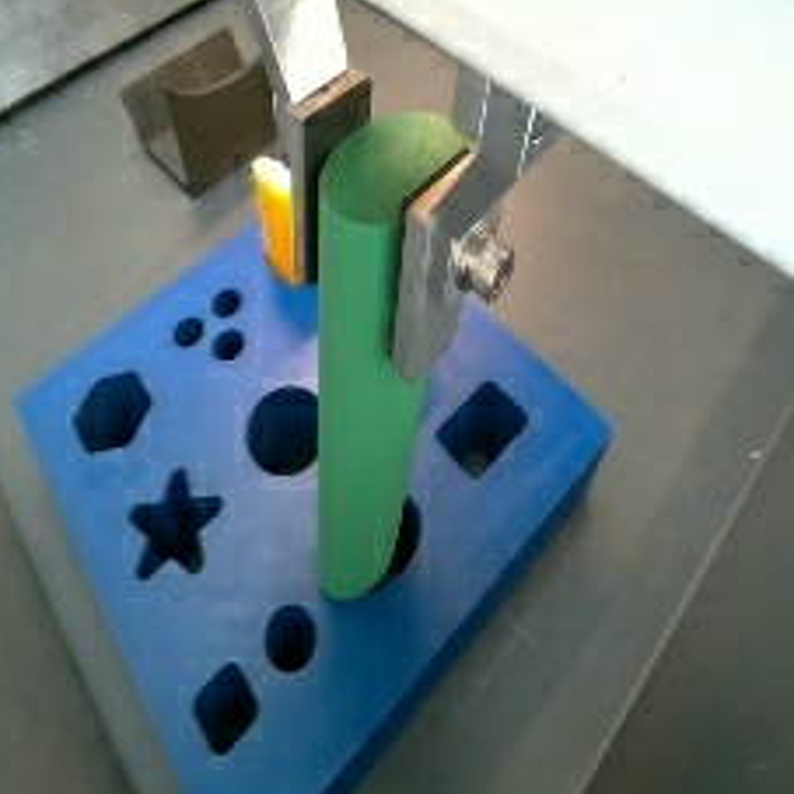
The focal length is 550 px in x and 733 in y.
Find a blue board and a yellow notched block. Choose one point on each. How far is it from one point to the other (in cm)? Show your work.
Blue board: pixel (169, 456), depth ≈ 28.1 cm
Yellow notched block: pixel (271, 176), depth ≈ 30.2 cm
Gap in the image plane ≈ 12.5 cm
Depth gap = 30.2 - 28.1 = 2.1 cm
Distance = sqrt(gap in the image plane^2 + depth gap^2) = sqrt(12.5^2 + 2.1^2) = 12.7 cm
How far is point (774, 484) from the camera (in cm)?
28.5
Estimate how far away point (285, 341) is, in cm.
31.4
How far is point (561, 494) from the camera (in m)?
0.257
